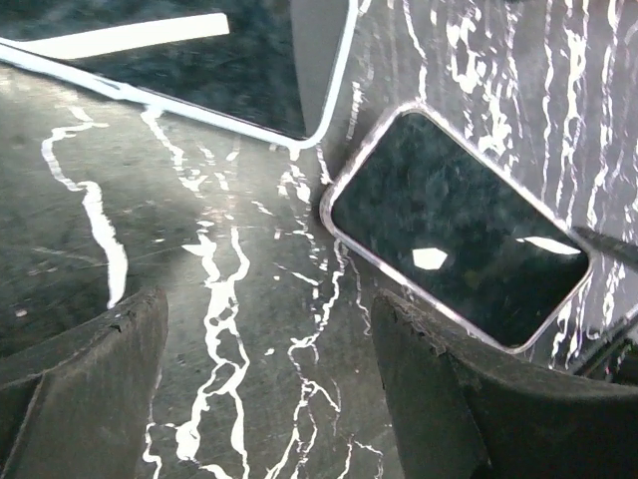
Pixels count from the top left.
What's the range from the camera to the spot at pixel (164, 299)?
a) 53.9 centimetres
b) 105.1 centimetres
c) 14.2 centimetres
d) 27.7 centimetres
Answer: c
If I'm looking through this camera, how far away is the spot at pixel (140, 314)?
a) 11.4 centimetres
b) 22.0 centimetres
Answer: a
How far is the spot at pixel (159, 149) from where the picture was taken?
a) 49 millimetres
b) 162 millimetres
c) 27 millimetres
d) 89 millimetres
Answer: b
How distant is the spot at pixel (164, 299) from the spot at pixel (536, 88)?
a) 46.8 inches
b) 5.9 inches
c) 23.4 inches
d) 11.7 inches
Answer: d
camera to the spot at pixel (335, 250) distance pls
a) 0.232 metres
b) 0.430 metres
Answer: a
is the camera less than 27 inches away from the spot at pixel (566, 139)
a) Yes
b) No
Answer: a
